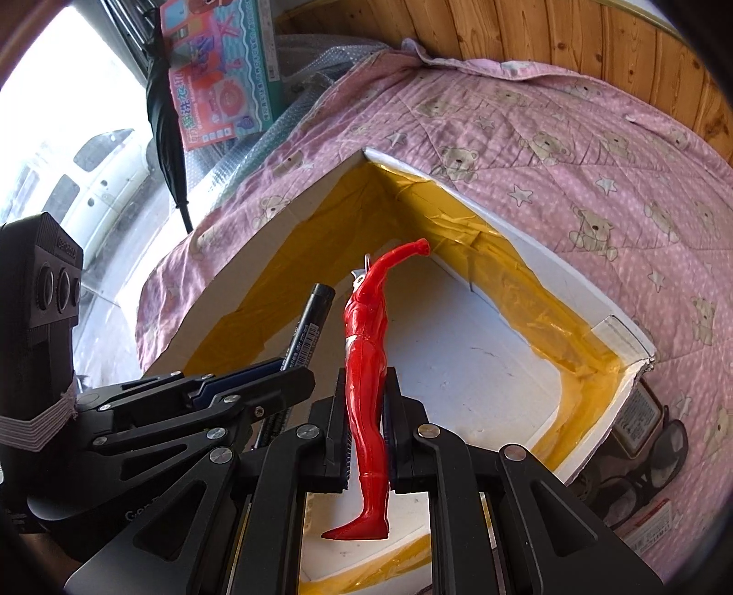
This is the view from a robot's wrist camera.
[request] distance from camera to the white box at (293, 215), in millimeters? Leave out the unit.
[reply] 196
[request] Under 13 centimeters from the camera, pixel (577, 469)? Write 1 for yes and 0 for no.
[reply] 1
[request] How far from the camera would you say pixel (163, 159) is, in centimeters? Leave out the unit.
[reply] 41.1
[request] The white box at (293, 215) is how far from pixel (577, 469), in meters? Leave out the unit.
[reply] 0.224
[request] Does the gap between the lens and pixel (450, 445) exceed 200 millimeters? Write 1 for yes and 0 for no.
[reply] 0
